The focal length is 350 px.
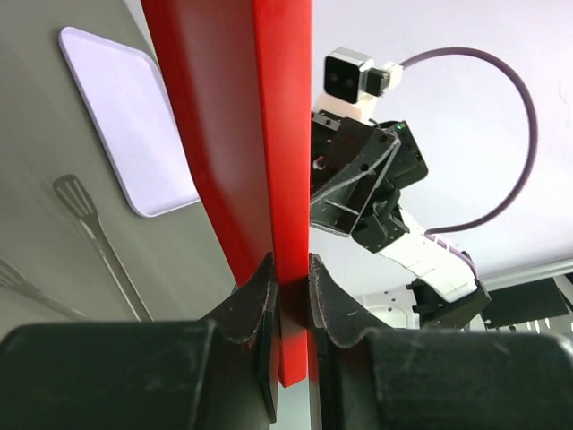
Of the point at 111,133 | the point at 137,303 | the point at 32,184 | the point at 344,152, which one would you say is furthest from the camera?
the point at 111,133

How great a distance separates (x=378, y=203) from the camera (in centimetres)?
42.3

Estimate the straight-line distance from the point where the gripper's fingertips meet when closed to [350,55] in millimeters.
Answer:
256

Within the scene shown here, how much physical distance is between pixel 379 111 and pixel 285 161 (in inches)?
28.55

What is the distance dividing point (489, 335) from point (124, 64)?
28.62 inches

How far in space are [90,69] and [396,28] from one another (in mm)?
558

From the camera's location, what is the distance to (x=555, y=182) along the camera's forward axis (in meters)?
0.754

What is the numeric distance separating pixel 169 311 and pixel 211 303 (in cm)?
11.7

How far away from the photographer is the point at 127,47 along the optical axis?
0.633 meters

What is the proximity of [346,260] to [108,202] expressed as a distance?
0.610 m

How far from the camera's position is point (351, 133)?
13.03 inches

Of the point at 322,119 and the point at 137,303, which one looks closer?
the point at 322,119

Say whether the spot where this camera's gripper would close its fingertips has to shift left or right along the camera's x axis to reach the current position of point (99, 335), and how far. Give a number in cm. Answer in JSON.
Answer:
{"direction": "left", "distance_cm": 1.9}

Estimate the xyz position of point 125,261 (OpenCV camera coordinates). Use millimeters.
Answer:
(-233, 64, 490)

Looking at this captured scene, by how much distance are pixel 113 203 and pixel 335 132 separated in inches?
13.58

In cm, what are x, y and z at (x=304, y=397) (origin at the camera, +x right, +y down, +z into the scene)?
(3.2, 42.1, 80.6)

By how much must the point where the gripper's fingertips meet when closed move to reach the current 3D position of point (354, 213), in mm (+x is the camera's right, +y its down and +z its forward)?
(57, -21, 169)

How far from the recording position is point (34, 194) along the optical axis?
1.302 feet

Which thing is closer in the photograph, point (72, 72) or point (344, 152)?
point (344, 152)

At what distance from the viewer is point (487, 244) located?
2.769 ft

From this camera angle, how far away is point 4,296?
0.338 m

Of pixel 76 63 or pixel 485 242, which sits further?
pixel 485 242

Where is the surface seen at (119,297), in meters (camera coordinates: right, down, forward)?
(-0.228, 0.109, 0.461)

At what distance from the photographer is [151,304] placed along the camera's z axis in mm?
509

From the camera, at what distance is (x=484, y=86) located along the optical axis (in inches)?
27.58

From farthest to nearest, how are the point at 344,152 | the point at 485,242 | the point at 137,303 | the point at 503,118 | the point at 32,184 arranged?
the point at 485,242 > the point at 503,118 > the point at 137,303 > the point at 32,184 > the point at 344,152

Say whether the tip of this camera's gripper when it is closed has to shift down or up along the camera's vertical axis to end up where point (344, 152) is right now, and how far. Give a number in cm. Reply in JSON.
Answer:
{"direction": "up", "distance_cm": 7.9}
